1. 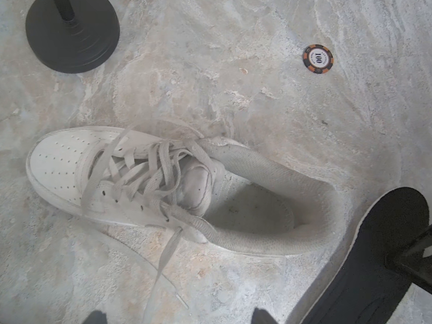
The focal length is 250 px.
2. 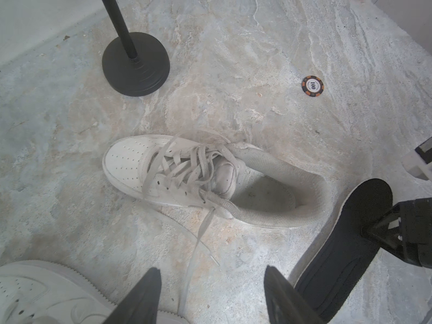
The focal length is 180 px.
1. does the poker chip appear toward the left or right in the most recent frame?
right
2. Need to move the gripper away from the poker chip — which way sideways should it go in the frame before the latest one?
left
